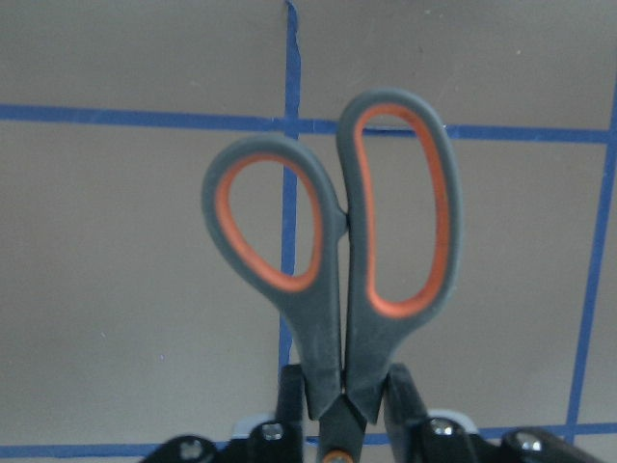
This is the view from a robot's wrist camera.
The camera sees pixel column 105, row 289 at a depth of 315 millimetres.
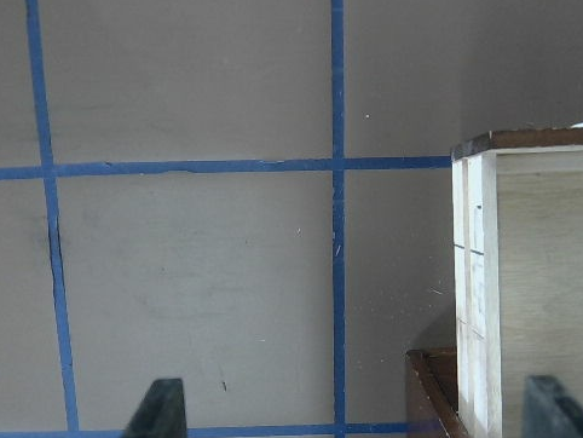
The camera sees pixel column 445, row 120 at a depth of 463 millimetres.
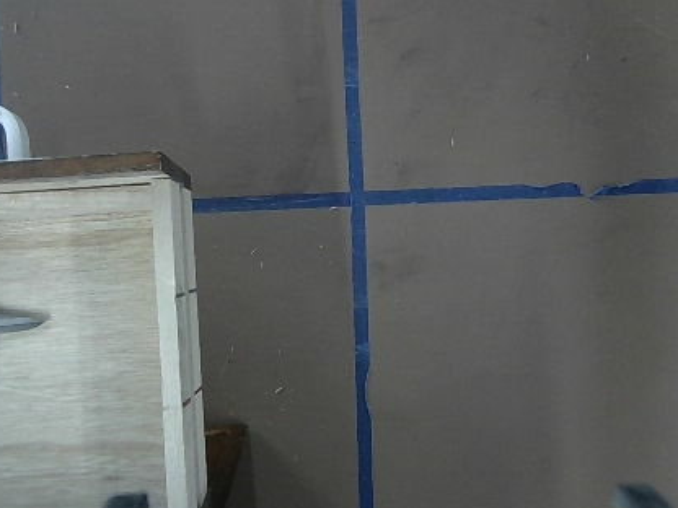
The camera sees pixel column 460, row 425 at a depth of 538 millimetres.
